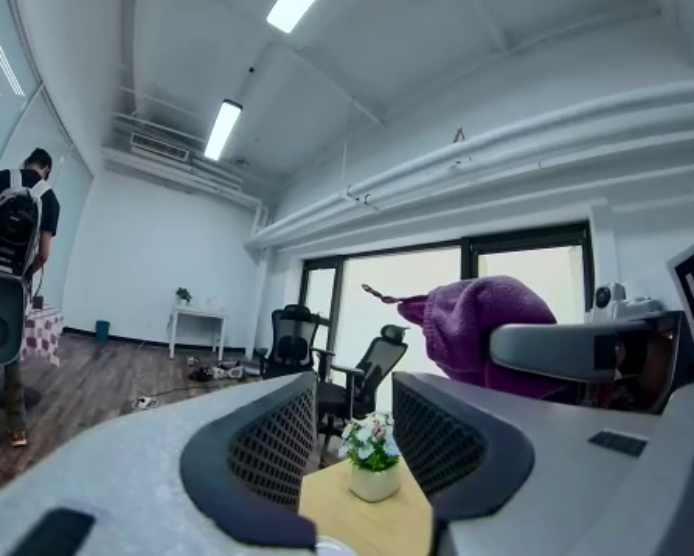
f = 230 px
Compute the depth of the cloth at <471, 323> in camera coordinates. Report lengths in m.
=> 0.120
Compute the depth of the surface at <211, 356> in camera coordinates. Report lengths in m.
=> 3.495
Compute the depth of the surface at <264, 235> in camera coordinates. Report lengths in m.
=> 3.340
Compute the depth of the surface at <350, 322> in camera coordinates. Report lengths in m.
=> 2.847
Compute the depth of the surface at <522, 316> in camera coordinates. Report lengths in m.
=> 0.115
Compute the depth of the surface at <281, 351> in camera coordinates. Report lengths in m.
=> 2.422
